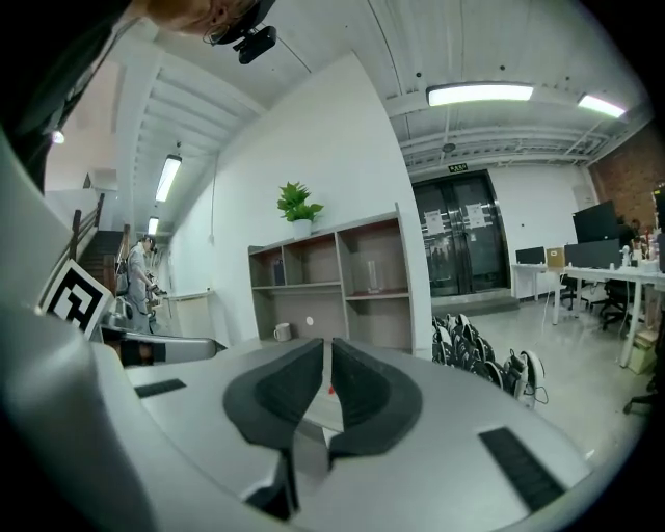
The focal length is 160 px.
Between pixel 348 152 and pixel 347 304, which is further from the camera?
pixel 348 152

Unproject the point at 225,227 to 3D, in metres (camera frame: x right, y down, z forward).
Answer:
(-1.021, -0.354, 1.341)

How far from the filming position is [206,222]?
164.2 centimetres

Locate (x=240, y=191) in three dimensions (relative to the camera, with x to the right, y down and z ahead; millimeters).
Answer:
(-805, -640, 1214)

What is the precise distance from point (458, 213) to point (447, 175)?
0.805m

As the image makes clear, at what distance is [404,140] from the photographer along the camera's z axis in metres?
1.810

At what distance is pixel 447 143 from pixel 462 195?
58.50 inches

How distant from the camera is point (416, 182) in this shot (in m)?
2.856

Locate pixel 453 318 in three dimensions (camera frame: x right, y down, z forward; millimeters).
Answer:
(1356, 610, 1423)

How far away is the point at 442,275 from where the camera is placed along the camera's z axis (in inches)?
106.53

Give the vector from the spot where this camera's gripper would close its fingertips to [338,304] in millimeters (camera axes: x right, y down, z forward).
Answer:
(43, 156, 664)

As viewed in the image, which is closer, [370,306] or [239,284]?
[370,306]

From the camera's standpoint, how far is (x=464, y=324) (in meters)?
1.196

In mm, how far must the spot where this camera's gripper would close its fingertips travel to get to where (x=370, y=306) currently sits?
623

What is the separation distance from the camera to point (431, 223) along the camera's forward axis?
9.121 feet

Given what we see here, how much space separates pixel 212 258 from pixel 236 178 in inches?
35.62

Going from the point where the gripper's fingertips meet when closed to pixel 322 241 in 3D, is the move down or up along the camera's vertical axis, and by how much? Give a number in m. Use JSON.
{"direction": "up", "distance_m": 0.161}

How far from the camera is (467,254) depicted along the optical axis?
8.073 feet

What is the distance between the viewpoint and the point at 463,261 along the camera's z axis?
2.496 meters

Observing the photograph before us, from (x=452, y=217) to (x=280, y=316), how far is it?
3.400 metres

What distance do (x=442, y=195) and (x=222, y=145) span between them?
384.5 cm

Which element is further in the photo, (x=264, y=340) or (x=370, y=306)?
(x=264, y=340)

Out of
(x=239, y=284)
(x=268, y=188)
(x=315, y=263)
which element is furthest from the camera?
(x=239, y=284)

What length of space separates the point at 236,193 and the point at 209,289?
1.118m

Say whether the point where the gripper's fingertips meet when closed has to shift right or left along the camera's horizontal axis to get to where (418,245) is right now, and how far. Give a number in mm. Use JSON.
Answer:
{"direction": "right", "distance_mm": 366}

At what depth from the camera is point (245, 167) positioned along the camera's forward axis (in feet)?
3.908

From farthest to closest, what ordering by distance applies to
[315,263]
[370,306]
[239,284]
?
[239,284] → [315,263] → [370,306]
